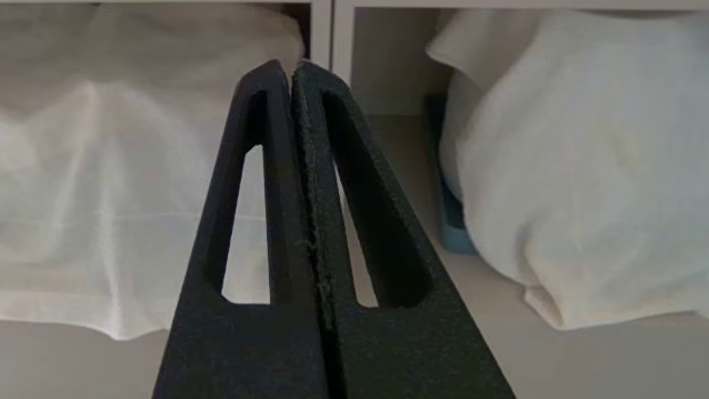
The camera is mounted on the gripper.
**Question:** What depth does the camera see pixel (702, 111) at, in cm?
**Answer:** 75.2cm

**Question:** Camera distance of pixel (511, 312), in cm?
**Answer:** 84.6cm

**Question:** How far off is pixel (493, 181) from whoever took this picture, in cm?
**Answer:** 79.2cm

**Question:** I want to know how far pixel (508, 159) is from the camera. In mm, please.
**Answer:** 777mm

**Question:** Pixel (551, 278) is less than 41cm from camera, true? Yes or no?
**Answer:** No

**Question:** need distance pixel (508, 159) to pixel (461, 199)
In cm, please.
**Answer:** 11.8cm

